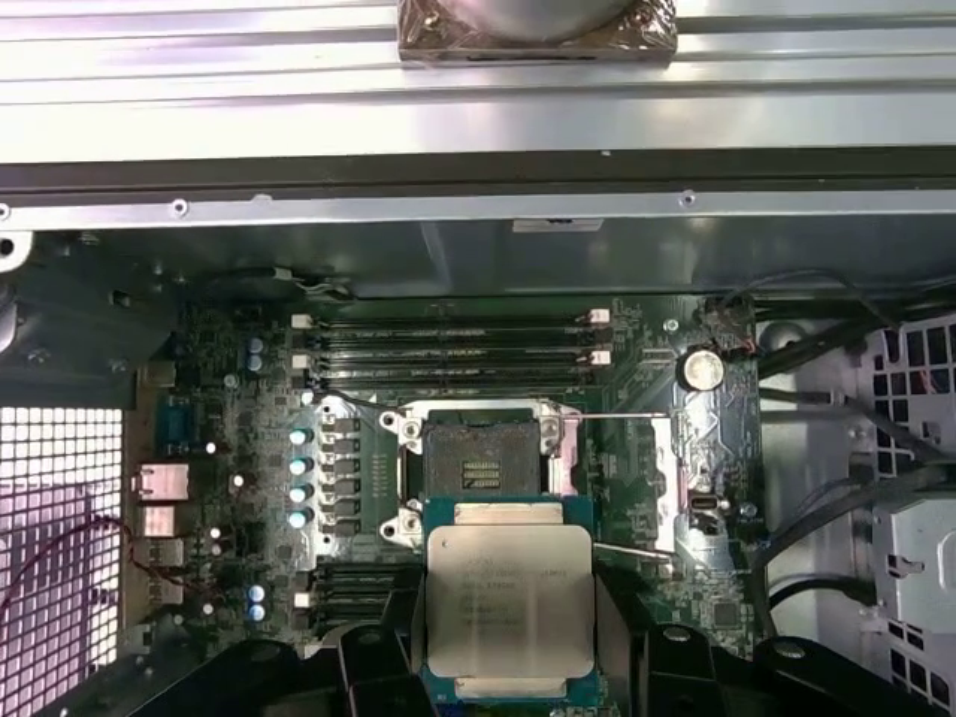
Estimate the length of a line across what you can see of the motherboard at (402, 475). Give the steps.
Actual size ~ 30.0 cm
Endpoints: (142, 475), (761, 475)
Size in the image = 761 - 142 = 619 px
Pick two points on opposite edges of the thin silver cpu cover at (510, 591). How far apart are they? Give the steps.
Actual size ~ 3.8 cm
Endpoints: (510, 526), (510, 677)
Size in the image = 677 - 526 = 151 px
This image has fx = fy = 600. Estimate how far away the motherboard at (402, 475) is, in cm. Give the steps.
Distance from the camera = focal length * actual size / size in the image = 600 * 30.0 / 619 = 29.1 cm
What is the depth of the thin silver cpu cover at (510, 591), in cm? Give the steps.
Distance from the camera = focal length * actual size / size in the image = 600 * 3.8 / 151 = 15.1 cm
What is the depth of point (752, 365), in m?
0.304
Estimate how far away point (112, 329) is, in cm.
22.6
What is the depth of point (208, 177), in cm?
16.1
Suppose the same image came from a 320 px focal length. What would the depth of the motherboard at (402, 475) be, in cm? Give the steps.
Distance from the camera = focal length * actual size / size in the image = 320 * 30.0 / 619 = 15.5 cm
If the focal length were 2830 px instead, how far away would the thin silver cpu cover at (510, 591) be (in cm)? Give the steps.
Distance from the camera = focal length * actual size / size in the image = 2830 * 3.8 / 151 = 71.2 cm
